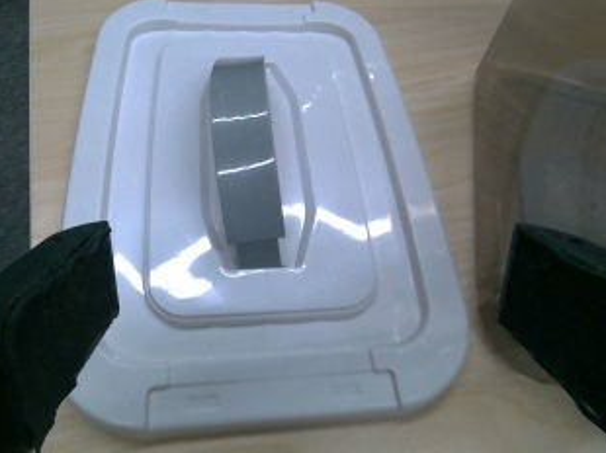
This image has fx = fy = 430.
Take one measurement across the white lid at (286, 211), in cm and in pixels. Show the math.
Actual size ~ 16.8 cm
Endpoints: (65, 221), (432, 205)
Size in the image = sqrt((432 - 65)**2 + (221 - 205)**2) = 367 px
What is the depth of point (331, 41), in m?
0.260
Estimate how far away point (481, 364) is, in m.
0.179
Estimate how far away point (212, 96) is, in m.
0.178
